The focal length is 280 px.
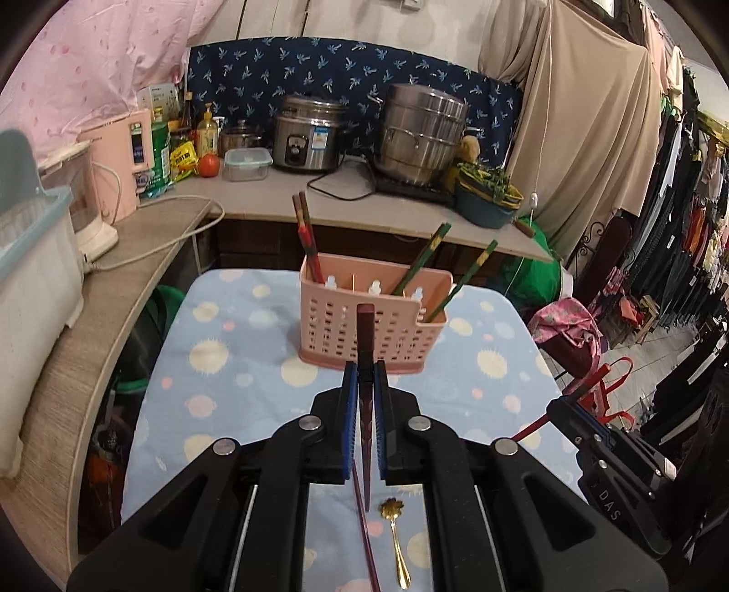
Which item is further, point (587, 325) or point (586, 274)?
point (586, 274)

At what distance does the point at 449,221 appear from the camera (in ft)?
2.639

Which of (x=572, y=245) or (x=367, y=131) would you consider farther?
(x=572, y=245)

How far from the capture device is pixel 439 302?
0.369 metres

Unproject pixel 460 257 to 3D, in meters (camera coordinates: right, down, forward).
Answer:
(0.325, -0.130, 0.914)

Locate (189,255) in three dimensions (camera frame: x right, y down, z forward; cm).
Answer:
(-45.8, -10.4, 62.5)

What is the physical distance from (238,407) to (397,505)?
22.7cm

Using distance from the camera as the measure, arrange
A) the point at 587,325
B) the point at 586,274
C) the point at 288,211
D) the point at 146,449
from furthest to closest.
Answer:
1. the point at 586,274
2. the point at 587,325
3. the point at 288,211
4. the point at 146,449

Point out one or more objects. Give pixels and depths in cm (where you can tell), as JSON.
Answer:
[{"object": "gold spoon", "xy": [396, 542]}, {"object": "dark red chopstick", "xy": [366, 346], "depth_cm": 11.2}, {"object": "pink caddy", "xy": [381, 319]}, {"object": "planet-print tablecloth", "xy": [228, 360], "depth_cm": 36.0}]

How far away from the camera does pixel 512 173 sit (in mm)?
1050

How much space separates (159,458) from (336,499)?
0.720 feet

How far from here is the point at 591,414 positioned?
13.7 cm

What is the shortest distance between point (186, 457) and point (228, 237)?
664 millimetres

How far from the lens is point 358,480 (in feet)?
0.893

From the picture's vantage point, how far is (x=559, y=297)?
3.293 ft

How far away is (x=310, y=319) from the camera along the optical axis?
0.336 metres

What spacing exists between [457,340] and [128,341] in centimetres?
67.1

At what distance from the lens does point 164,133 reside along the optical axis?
51.2cm
